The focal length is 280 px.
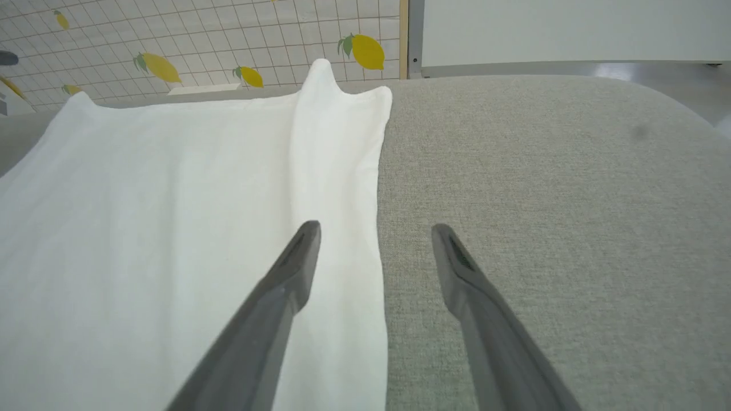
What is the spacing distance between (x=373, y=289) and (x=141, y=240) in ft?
0.48

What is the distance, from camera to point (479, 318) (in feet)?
0.23

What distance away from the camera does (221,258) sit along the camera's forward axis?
0.510 ft

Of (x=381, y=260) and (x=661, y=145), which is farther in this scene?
(x=661, y=145)

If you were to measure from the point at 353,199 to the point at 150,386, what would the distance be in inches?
5.23

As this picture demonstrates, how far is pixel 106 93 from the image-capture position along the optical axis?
0.86m

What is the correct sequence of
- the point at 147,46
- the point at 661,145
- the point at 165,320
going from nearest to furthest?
the point at 165,320 → the point at 661,145 → the point at 147,46

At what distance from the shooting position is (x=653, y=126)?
0.744ft

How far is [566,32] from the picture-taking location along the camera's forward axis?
2.685ft

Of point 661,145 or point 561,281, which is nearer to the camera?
point 561,281

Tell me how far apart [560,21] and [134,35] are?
119.4 centimetres

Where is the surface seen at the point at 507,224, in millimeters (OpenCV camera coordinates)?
(81, 11, 160)

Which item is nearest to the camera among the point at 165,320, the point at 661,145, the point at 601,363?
the point at 601,363

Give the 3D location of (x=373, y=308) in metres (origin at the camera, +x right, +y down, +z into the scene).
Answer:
(0.004, 0.048, 0.130)

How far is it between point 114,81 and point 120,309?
1.03m

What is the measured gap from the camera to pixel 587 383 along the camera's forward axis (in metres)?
0.11

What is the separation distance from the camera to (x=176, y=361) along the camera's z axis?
0.12m

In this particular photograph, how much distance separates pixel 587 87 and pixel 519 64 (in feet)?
2.52

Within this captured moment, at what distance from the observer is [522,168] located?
191mm

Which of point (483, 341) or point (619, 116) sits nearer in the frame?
point (483, 341)

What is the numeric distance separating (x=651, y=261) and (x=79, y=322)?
30.1 cm

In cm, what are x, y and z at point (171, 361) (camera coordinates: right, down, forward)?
(-8.8, 7.1, 12.4)

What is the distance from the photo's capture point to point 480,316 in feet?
0.23
